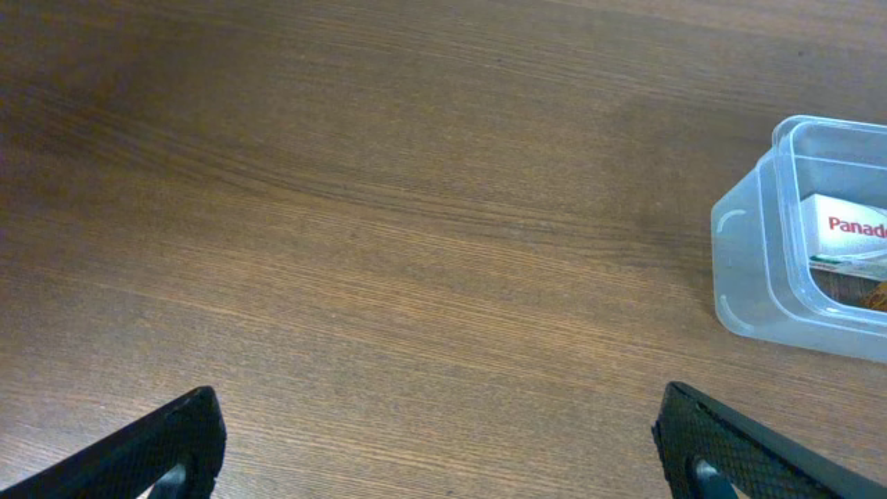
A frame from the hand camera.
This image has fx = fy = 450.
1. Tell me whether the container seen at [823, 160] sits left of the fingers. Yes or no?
no
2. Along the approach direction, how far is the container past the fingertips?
9.2 inches
